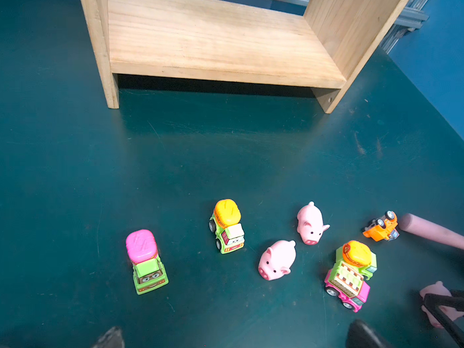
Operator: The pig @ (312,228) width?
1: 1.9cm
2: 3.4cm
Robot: 2
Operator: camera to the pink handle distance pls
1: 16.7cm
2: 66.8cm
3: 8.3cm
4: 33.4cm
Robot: 4
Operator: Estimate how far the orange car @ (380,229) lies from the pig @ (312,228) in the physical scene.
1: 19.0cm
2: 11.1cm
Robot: 2
